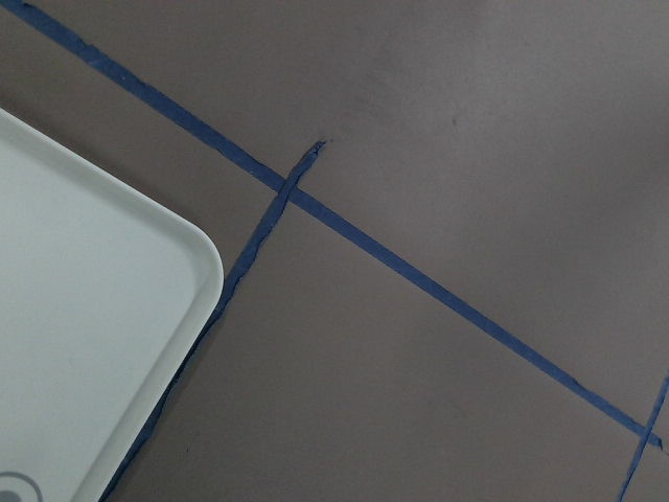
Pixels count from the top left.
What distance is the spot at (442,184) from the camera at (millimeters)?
roughly 346 mm
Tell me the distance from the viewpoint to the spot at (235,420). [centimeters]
roughly 29.5 cm
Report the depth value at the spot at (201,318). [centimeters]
roughly 27.5 cm
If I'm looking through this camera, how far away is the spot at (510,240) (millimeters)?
roughly 372 mm
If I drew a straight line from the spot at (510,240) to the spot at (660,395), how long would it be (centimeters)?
roughly 23.3 cm
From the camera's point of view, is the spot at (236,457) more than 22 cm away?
yes
